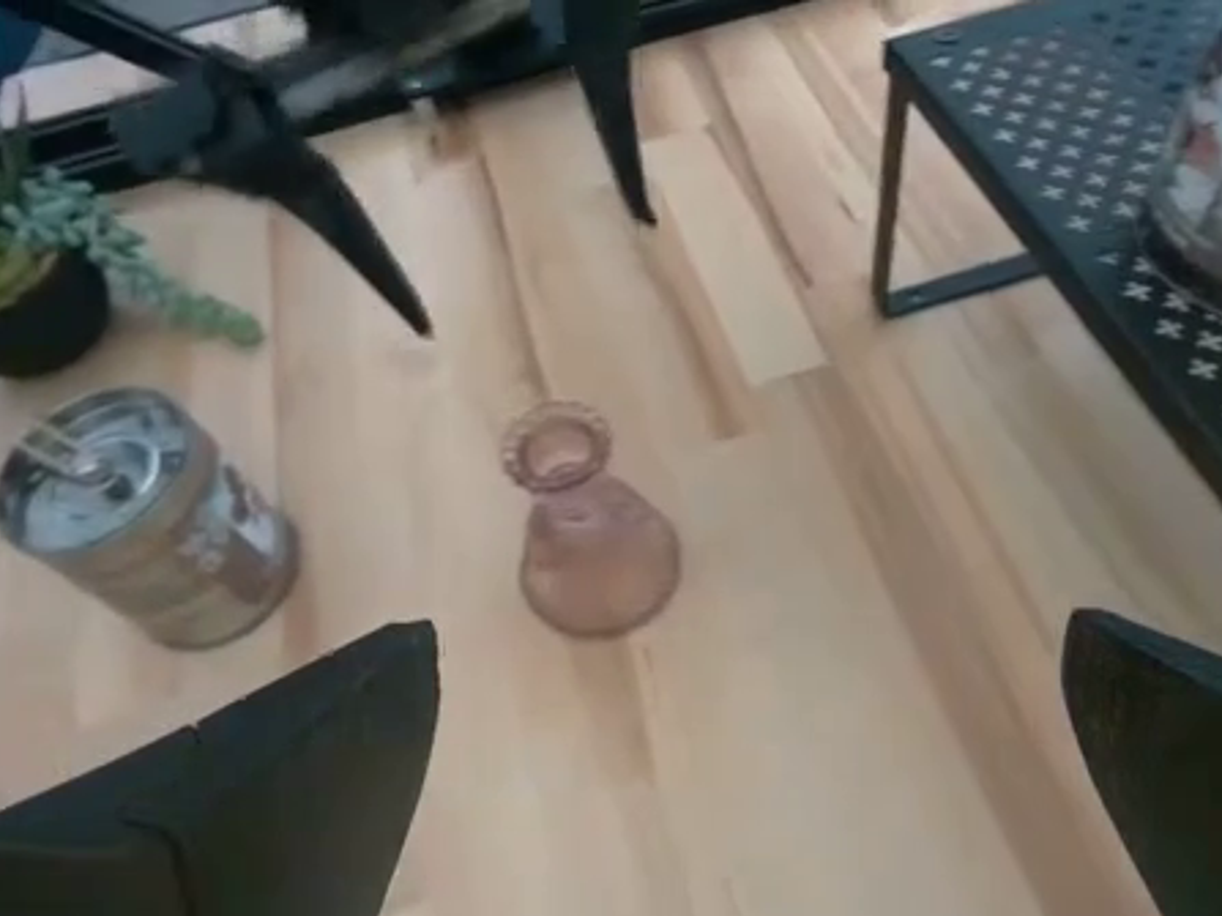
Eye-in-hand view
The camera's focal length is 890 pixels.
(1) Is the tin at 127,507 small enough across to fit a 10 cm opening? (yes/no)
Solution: Yes
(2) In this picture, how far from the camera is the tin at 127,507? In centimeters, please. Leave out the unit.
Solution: 32.1
